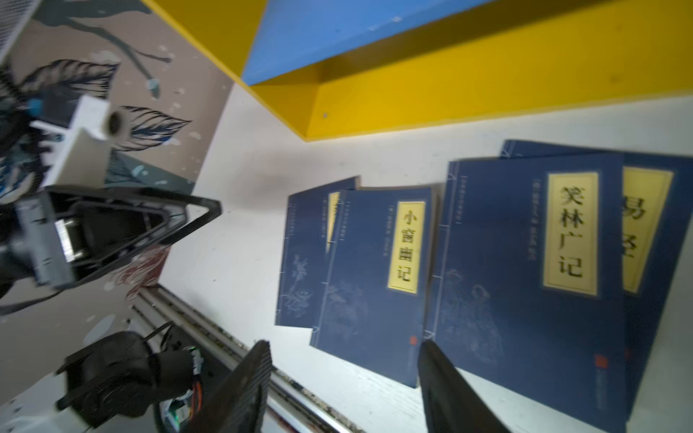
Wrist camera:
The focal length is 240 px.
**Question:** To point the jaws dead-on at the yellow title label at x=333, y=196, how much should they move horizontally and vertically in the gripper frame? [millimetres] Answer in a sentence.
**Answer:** It's 14 mm to the left and 50 mm down.

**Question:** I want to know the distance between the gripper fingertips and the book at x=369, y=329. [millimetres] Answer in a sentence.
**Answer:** Distance is 183 mm.

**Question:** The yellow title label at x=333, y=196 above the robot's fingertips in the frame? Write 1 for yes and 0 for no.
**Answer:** 1.

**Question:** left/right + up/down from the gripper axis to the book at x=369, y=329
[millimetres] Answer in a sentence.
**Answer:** The alignment correction needed for the book at x=369, y=329 in the tool frame is 28 mm to the right and 136 mm down.

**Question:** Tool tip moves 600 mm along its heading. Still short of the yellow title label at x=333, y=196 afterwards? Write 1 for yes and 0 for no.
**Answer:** 0

